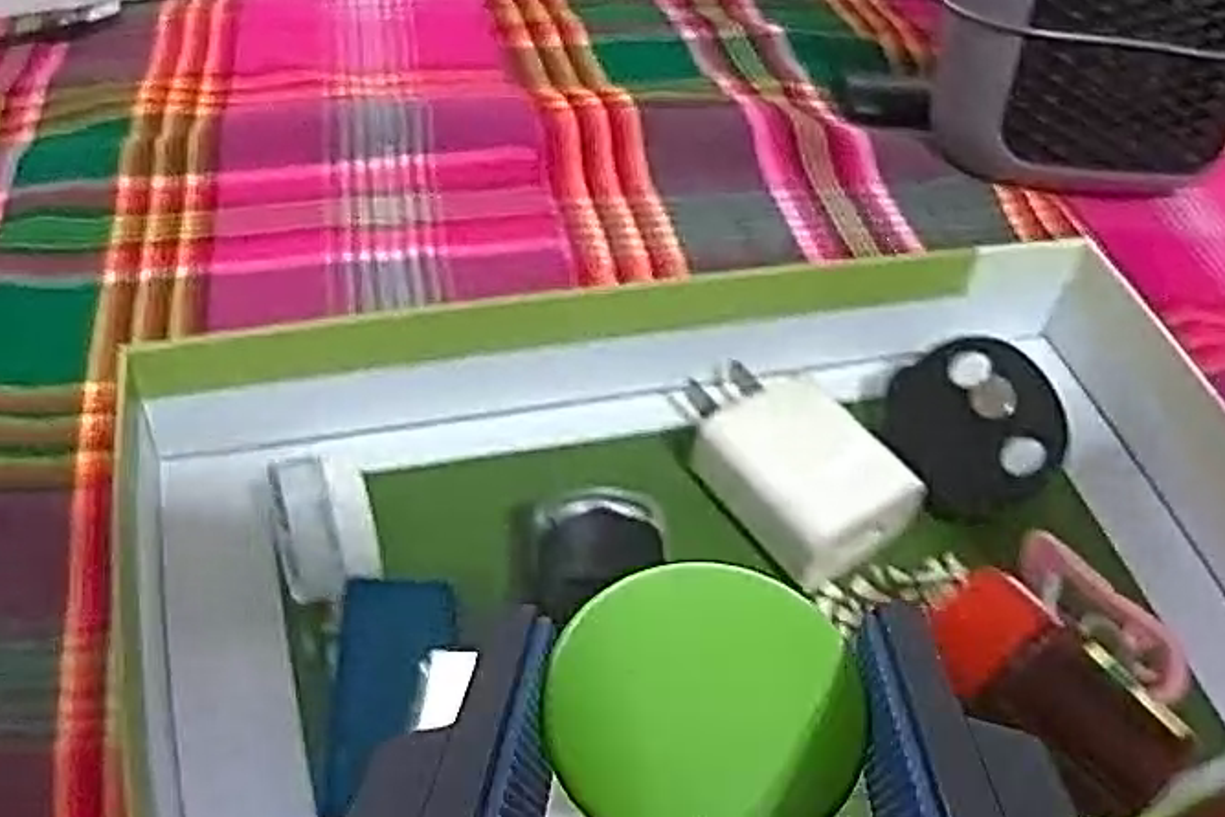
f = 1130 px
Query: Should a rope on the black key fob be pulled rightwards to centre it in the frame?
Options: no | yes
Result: no
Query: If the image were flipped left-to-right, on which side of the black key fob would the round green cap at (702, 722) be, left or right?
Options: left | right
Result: right
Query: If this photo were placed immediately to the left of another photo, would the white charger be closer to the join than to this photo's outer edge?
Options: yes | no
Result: yes
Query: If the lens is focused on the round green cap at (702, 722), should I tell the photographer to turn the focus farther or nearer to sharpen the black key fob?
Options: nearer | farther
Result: farther
